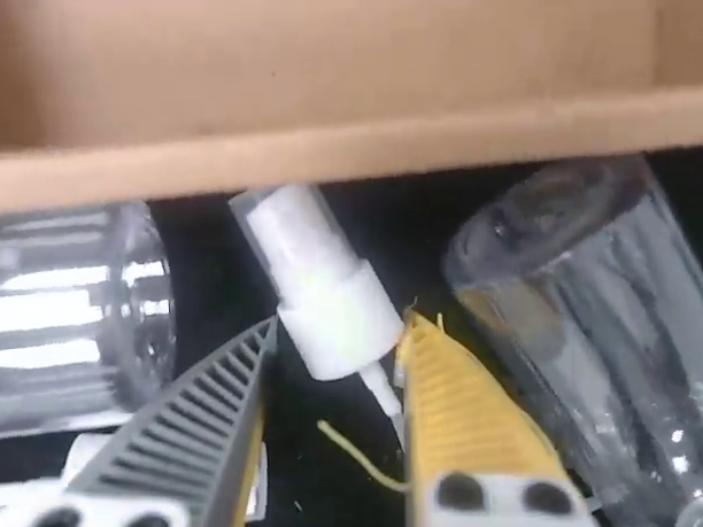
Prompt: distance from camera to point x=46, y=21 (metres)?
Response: 0.115 m

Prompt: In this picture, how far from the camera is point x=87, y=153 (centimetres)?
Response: 7.0 cm

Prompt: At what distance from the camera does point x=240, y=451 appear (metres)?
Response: 0.096 m

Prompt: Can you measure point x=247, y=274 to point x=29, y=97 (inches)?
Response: 2.5 in

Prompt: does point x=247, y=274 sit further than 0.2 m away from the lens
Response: No

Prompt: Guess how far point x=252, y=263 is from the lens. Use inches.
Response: 5.1 in

